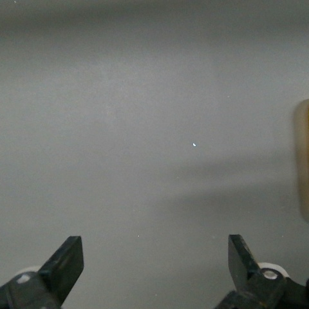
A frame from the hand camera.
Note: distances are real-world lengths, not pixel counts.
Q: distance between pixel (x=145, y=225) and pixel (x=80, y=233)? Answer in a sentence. Measured in 3D, the distance from pixel (x=145, y=225) to pixel (x=80, y=233) is 14 centimeters.
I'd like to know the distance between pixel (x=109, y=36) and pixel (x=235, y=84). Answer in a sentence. The distance separating pixel (x=109, y=36) and pixel (x=235, y=84) is roughly 26 centimeters.
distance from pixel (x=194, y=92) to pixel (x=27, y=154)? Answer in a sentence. From pixel (x=194, y=92) to pixel (x=27, y=154) it is 36 centimeters.
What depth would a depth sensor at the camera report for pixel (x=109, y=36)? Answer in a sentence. From the look of it, pixel (x=109, y=36) is 48 centimeters from the camera.
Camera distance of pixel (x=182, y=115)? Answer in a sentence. From the look of it, pixel (x=182, y=115) is 49 centimeters from the camera.
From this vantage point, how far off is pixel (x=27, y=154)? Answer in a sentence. Pixel (x=27, y=154) is at a depth of 52 centimeters.
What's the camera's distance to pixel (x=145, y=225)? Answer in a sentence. From the lens, pixel (x=145, y=225) is about 53 centimeters away.
